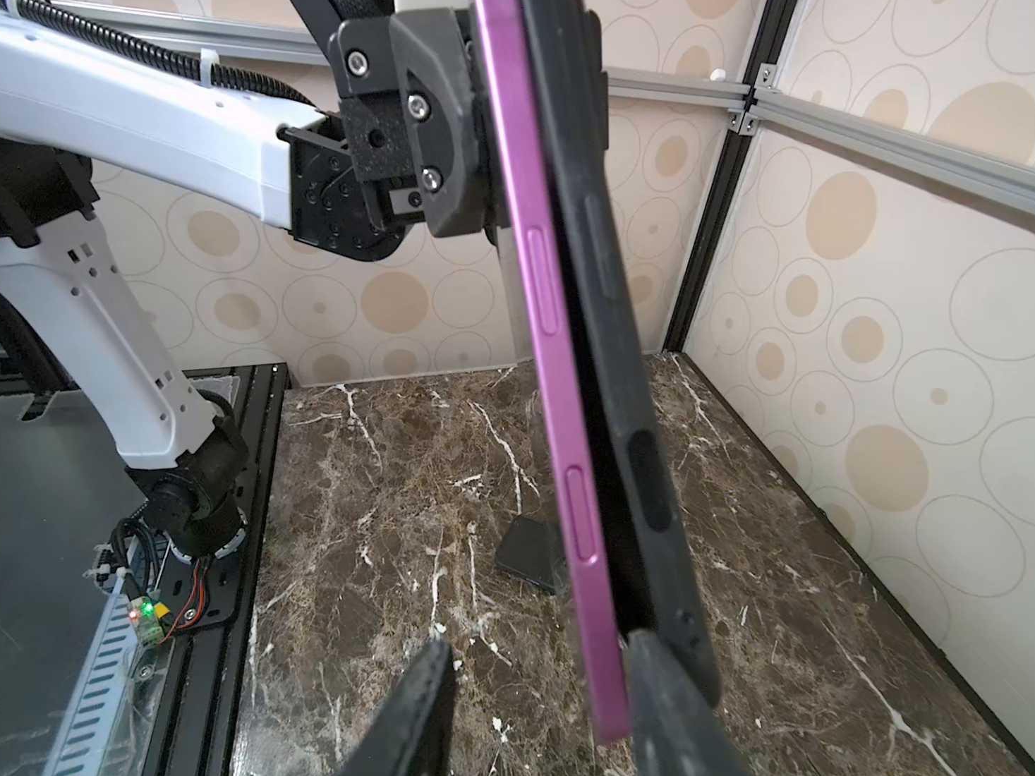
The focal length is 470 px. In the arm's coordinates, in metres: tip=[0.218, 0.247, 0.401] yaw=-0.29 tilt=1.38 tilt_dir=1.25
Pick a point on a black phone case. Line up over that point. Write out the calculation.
Black phone case: at (658, 603)
Spot straight below the gripper: below the picture
Gap right in the picture ≈ 0.020 m
Gap up in the picture ≈ 0.003 m
Picture right, in the arm's axes = (cos(yaw), sin(yaw)) = (cos(-0.29), sin(-0.29)) = (0.958, -0.286)
Picture up, in the arm's axes = (-sin(yaw), cos(yaw)) = (0.286, 0.958)
Move = gap right · picture right + gap up · picture up = 0.020 · (0.958, -0.286) + 0.003 · (0.286, 0.958) = (0.020, -0.003) m
Goal = tip + move = (0.218, 0.247) + (0.020, -0.003) = (0.238, 0.244) m
Length of the move = √(0.020² + (-0.003)²) = 0.02022 m
Lined up to begin with (within 0.02 m)? 0.02022 ≥ 0.02, so no
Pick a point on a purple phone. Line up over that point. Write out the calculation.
Purple phone: at (503, 48)
Spot straight below the gripper: below the picture
Gap right in the picture ≈ -0.018 m
Gap up in the picture ≈ 0.052 m
Picture right, in the arm's axes = (cos(yaw), sin(yaw)) = (cos(-0.29), sin(-0.29)) = (0.958, -0.286)
Picture up, in the arm's axes = (-sin(yaw), cos(yaw)) = (0.286, 0.958)
Move = gap right · picture right + gap up · picture up = -0.018 · (0.958, -0.286) + 0.052 · (0.286, 0.958) = (-0.002, 0.055) m
Goal = tip + move = (0.218, 0.247) + (-0.002, 0.055) = (0.216, 0.302) m
Length of the move = √((-0.002)² + 0.055²) = 0.055 m
Lined up to begin with (within 0.02 m)? 0.055 ≥ 0.02, so no
